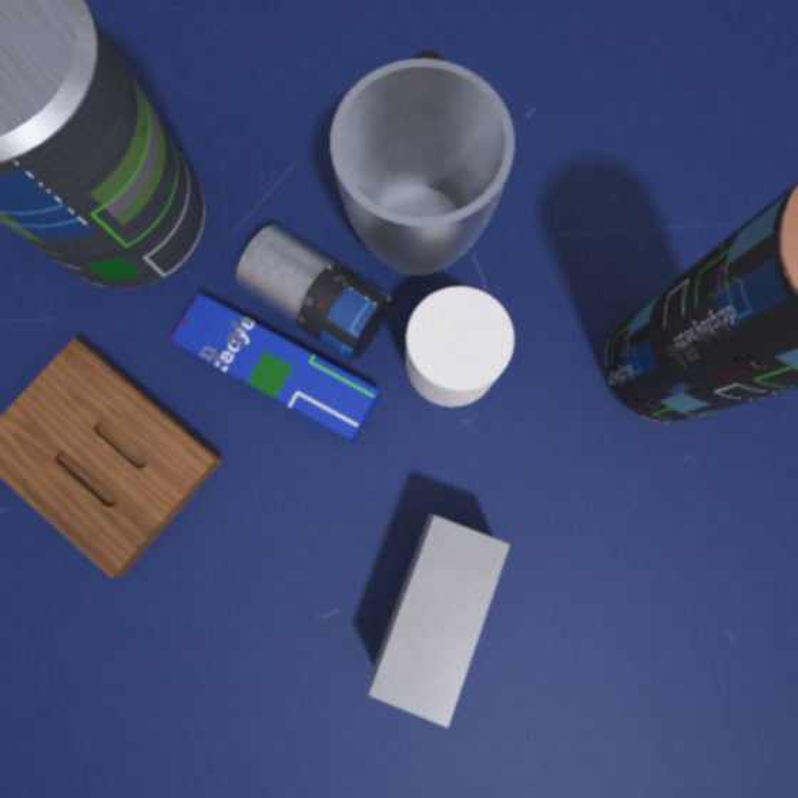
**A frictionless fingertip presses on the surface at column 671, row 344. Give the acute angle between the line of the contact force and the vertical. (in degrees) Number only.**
90

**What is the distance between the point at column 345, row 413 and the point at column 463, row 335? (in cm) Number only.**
6

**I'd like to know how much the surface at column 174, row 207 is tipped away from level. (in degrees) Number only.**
90

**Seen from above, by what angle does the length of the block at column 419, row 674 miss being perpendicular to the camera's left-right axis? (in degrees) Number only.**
22

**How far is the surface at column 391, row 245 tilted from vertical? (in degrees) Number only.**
3

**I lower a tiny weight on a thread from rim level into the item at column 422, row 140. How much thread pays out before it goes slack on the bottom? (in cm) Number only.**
7

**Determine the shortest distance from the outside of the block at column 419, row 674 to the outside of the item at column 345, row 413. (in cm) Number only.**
5

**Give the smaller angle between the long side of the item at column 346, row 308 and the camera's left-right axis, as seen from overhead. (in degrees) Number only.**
34

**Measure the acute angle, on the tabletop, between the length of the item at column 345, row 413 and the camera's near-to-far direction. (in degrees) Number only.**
60

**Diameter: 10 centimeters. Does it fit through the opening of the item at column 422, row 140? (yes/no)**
No

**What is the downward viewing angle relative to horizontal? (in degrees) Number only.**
80

